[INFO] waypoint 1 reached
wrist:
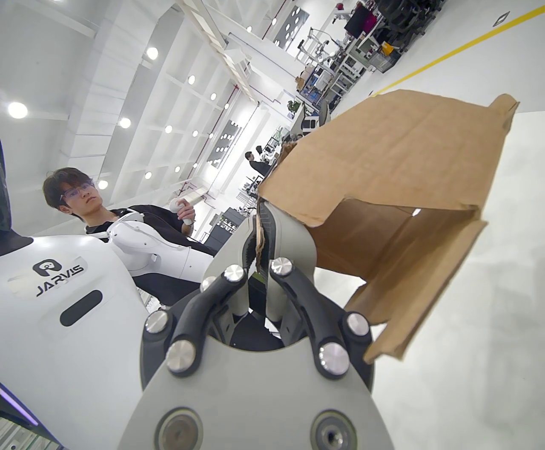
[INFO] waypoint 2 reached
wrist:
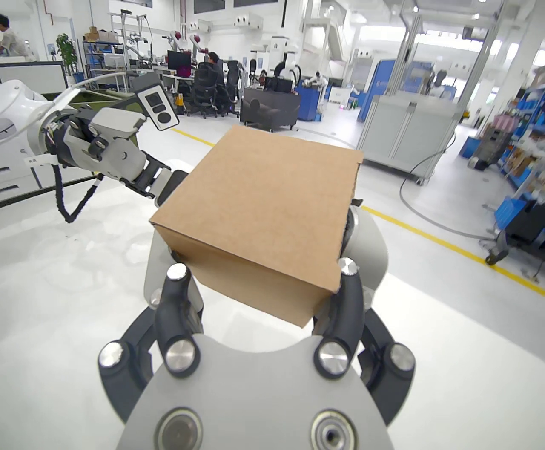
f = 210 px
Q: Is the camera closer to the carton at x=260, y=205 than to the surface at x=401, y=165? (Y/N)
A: Y
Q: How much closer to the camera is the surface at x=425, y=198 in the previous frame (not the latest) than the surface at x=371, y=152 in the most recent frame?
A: 2.7 m
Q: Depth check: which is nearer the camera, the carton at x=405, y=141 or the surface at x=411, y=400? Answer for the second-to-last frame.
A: the carton at x=405, y=141
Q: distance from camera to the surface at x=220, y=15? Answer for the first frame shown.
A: roughly 4.7 m
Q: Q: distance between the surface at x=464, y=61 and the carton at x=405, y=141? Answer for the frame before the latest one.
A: roughly 2.6 m
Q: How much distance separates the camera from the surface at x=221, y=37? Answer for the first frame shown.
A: roughly 4.9 m
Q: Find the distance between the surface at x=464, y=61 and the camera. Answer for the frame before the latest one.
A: roughly 1.6 m
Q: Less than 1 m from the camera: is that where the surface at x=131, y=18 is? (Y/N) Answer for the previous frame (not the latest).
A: N
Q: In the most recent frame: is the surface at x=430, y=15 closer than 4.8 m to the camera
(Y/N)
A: Y
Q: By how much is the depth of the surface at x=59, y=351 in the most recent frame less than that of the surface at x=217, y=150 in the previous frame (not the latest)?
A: 6.5 m
